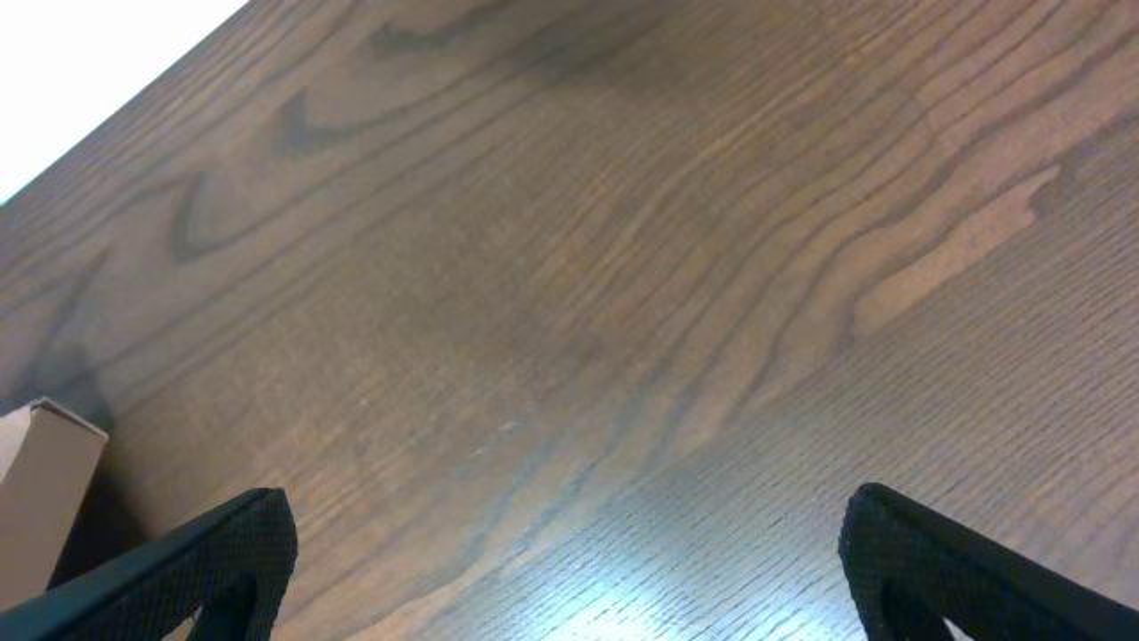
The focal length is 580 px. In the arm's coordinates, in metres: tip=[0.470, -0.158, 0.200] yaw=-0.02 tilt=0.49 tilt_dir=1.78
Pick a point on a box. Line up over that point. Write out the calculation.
Box: pixel (54, 444)
Where the gripper would land: (616, 404)
Offset right in the image ~ -0.297 m
Offset up in the image ~ -0.022 m
Image right, in the arm's axes = (cos(yaw), sin(yaw)) = (cos(-0.02), sin(-0.02)) = (1.000, -0.020)
Image up, in the arm's axes = (-sin(yaw), cos(yaw)) = (0.020, 1.000)
Move = offset right * image right + offset up * image up = -0.297 * (1.000, -0.020) + (-0.022) * (0.020, 1.000) = (-0.297, -0.016) m
Goal = tip + move = (0.470, -0.158) + (-0.297, -0.016) = (0.173, -0.174) m
Length of the move = sqrt((-0.297)**2 + (-0.016)**2) = 0.297 m
Lined up already (within 0.02 m)? 0.297 >= 0.02, so no
